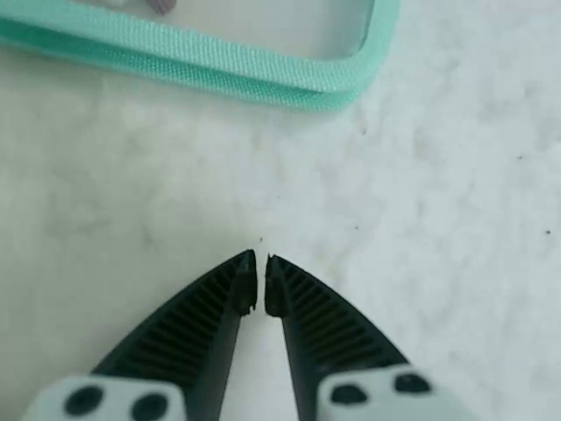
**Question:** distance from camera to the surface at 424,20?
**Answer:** 0.149 m.

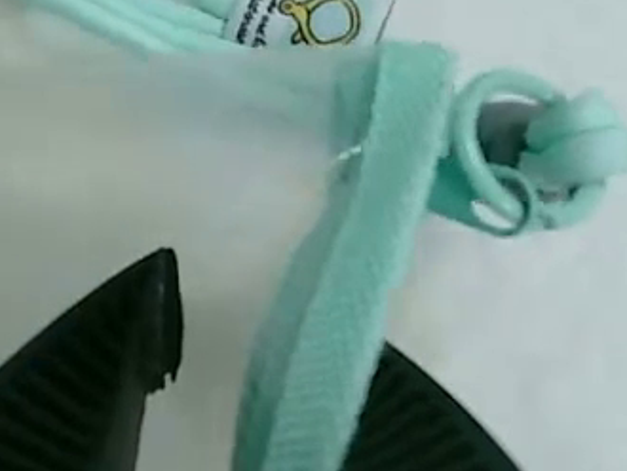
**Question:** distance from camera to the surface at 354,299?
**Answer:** 0.108 m.

